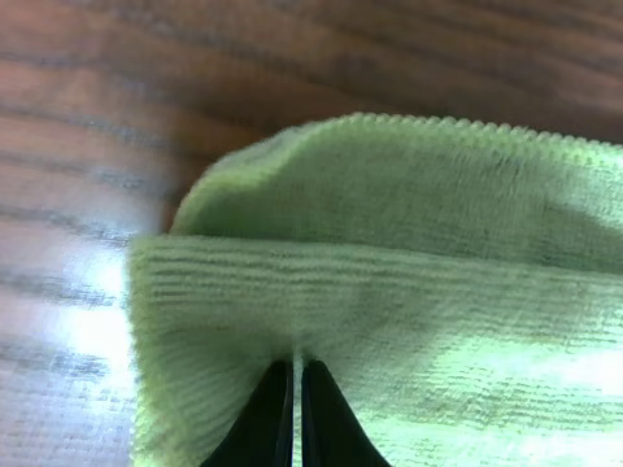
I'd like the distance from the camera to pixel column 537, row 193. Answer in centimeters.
From the viewpoint of this photo, pixel column 537, row 193 is 9.5 cm away.

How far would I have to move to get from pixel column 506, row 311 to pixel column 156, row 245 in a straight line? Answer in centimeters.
Going straight from pixel column 506, row 311 to pixel column 156, row 245 covers 7.7 cm.

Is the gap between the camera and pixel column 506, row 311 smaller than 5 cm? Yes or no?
no

